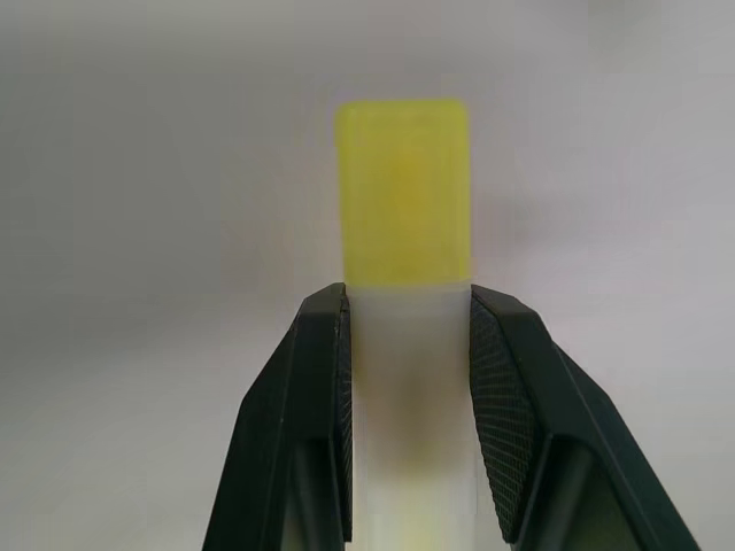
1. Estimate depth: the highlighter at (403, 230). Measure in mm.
I'd say 81 mm.
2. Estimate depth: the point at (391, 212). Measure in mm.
I'd say 80 mm.
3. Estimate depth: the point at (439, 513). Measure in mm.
I'd say 91 mm.
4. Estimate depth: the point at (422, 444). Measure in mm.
I'd say 89 mm.
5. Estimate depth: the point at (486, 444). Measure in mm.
I'd say 77 mm.
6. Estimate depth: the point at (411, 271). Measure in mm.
I'd say 82 mm.
